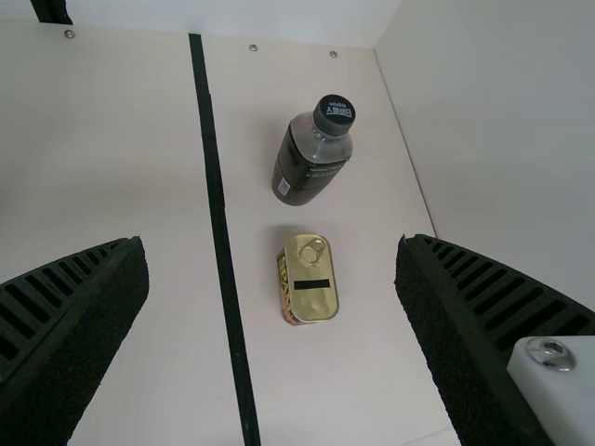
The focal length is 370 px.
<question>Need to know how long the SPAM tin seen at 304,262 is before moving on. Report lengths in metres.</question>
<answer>It's 0.100 metres long.</answer>
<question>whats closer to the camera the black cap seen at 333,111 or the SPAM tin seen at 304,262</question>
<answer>The black cap.</answer>
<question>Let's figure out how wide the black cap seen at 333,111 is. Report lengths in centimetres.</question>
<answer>About 3.9 centimetres across.</answer>
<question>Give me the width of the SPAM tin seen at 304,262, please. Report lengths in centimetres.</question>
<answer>About 6.2 centimetres across.</answer>
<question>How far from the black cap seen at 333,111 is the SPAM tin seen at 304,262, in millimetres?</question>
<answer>Estimated: 167 millimetres.</answer>
